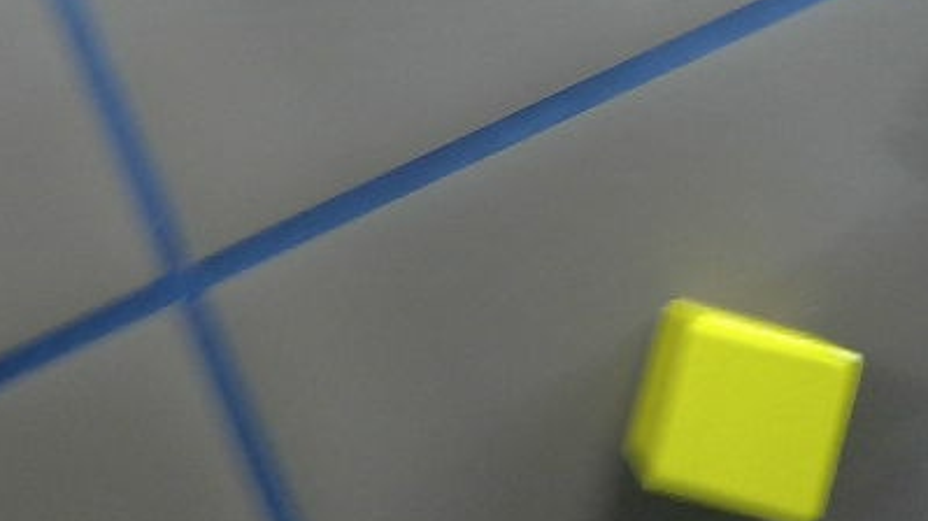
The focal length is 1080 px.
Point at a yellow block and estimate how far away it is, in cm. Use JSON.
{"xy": [745, 398], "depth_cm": 31.5}
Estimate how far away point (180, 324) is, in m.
0.365
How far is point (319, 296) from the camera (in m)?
0.365
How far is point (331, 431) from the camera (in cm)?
36.2
